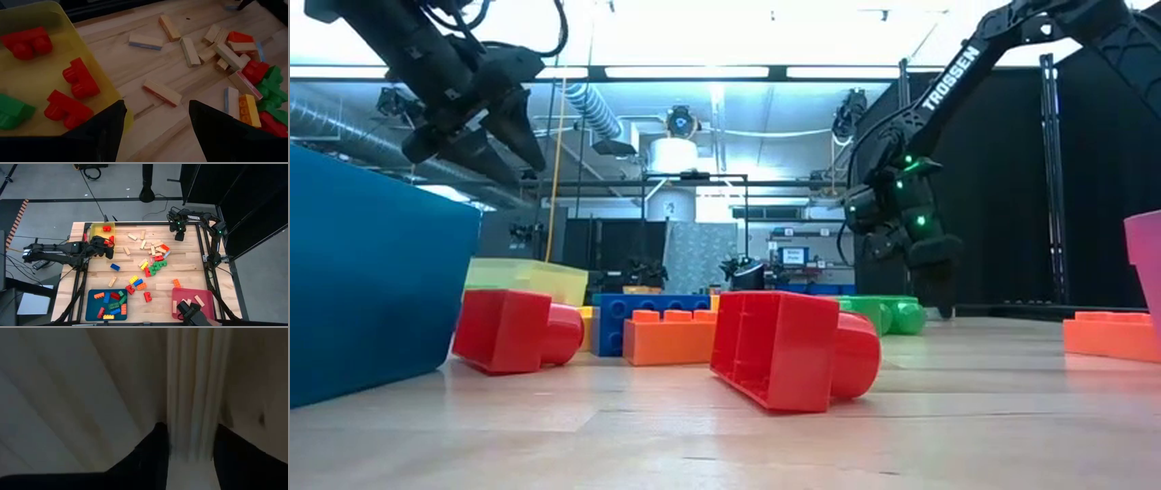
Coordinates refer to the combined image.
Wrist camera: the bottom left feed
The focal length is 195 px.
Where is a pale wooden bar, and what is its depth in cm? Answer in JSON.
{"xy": [199, 379], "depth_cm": 8.8}
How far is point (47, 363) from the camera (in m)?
0.095
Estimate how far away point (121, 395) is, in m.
0.104
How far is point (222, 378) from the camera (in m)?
0.089
